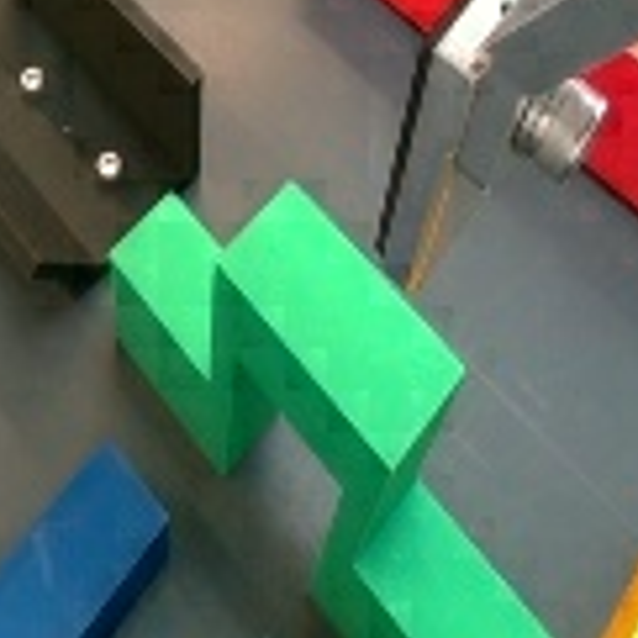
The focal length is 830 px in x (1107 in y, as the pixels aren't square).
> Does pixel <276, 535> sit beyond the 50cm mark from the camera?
Nope.
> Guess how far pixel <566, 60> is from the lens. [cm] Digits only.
10.6
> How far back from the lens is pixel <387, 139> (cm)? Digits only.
37.1
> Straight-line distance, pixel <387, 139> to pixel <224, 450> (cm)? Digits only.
14.1
